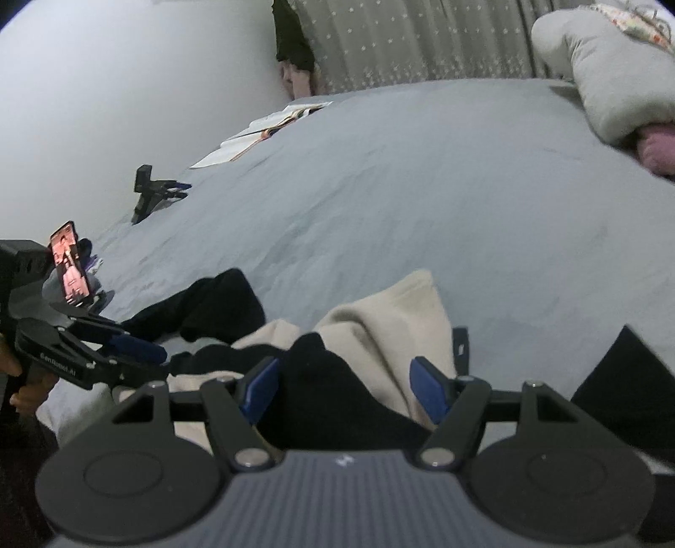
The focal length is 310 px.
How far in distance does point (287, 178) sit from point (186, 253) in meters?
0.248

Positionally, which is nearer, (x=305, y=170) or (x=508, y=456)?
(x=508, y=456)

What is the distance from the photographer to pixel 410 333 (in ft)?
0.689

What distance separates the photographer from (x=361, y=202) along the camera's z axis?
418mm

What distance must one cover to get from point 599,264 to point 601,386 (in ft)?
0.443

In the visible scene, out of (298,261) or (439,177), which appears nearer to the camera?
(298,261)

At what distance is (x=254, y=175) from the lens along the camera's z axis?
2.251ft

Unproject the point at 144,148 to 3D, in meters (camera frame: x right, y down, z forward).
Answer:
(-1.174, -0.836, 1.427)

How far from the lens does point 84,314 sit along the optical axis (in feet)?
0.818

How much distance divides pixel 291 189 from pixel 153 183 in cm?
59.1

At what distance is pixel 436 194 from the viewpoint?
1.243ft

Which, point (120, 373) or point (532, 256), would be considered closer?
point (120, 373)

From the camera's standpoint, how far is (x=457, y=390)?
3.76 inches

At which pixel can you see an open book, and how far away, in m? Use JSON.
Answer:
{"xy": [270, 126], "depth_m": 1.121}

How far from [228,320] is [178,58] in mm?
2123

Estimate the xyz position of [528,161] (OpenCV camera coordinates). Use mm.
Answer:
(284, -199, 392)

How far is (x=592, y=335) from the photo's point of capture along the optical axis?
178 mm

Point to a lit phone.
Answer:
(70, 263)

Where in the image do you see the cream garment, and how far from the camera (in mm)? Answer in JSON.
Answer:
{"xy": [388, 312], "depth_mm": 220}

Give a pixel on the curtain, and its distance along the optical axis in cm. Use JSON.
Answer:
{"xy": [414, 38], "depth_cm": 169.1}

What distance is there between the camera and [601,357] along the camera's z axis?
163 millimetres
